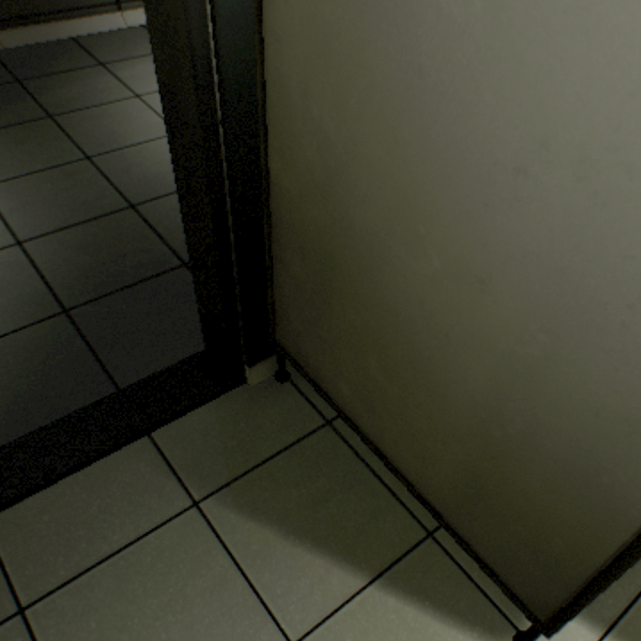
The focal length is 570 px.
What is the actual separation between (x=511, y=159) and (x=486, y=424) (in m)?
0.55

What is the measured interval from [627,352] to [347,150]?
0.66m

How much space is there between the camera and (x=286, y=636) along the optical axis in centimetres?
145

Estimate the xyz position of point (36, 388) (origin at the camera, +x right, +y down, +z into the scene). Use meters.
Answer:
(-0.96, 0.24, 2.00)

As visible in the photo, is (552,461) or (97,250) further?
(97,250)

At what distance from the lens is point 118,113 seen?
339cm

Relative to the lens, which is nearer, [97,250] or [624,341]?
[624,341]

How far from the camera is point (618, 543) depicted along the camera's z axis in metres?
0.97

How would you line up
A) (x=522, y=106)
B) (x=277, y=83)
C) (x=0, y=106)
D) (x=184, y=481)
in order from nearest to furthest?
(x=522, y=106), (x=277, y=83), (x=184, y=481), (x=0, y=106)

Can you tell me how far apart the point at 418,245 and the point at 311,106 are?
14.8 inches

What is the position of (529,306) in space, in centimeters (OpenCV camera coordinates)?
(35, -2, 93)

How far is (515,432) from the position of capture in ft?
3.58

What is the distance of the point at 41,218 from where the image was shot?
105 inches

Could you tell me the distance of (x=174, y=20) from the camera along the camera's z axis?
4.07 ft

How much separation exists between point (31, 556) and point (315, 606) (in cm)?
80

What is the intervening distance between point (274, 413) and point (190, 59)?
111 centimetres

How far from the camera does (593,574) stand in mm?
1064

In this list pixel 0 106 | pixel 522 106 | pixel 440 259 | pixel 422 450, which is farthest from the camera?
pixel 0 106

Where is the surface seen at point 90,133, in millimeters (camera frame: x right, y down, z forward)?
(-1211, -982, 3218)

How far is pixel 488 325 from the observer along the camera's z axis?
103cm

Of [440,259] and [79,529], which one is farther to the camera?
[79,529]

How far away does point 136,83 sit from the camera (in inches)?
144

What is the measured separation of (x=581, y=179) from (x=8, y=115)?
338 cm
